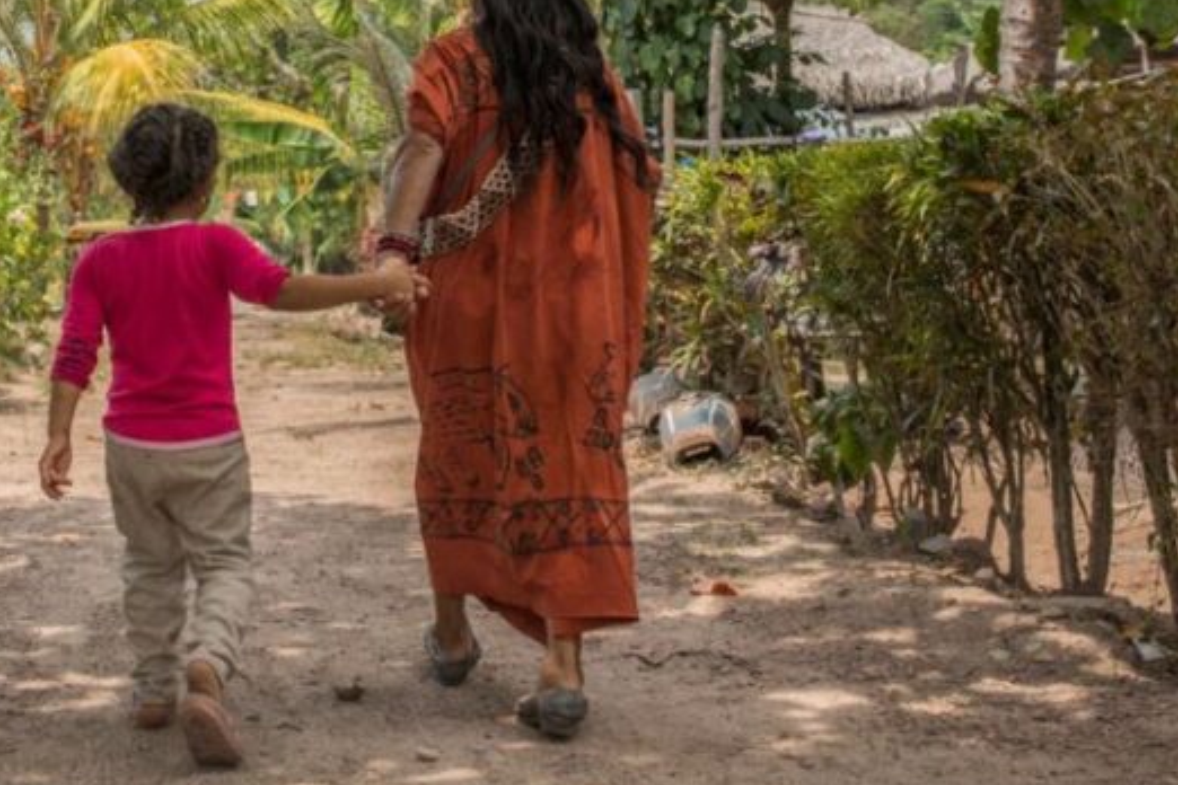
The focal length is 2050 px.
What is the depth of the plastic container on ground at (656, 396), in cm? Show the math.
Edge pixels: (674, 371), (627, 427)
Real size ~ 34.5 cm
Apparent size = sqrt((674 - 627)**2 + (427 - 371)**2) = 73 px
Depth = focal length * real size / apparent size = 2050 * 34.5 / 73 = 968.8 cm
